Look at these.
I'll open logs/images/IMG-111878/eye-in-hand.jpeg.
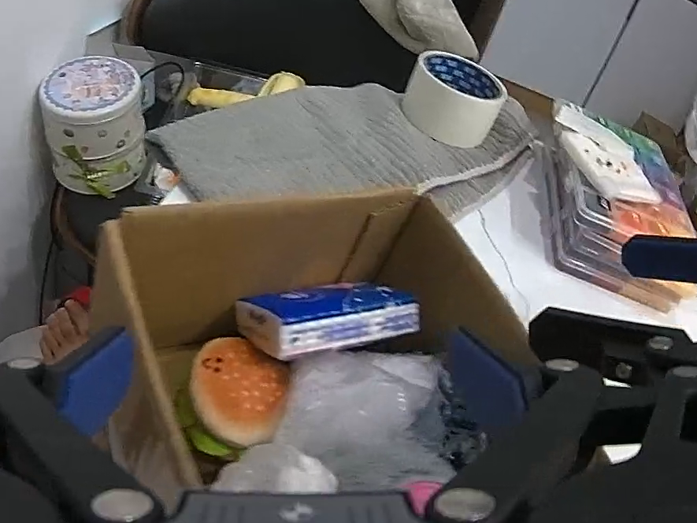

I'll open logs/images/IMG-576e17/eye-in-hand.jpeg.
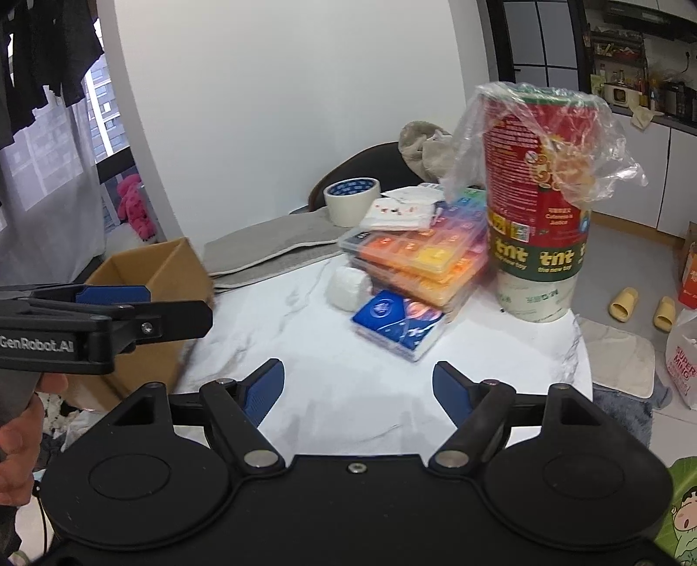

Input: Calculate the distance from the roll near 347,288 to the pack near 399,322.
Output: 6.6 centimetres
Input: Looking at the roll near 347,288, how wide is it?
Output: 4.5 centimetres
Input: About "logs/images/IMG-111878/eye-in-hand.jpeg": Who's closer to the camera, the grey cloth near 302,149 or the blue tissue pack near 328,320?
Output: the blue tissue pack
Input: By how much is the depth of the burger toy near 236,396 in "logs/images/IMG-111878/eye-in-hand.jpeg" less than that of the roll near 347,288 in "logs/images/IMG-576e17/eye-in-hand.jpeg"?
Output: 8.4 centimetres
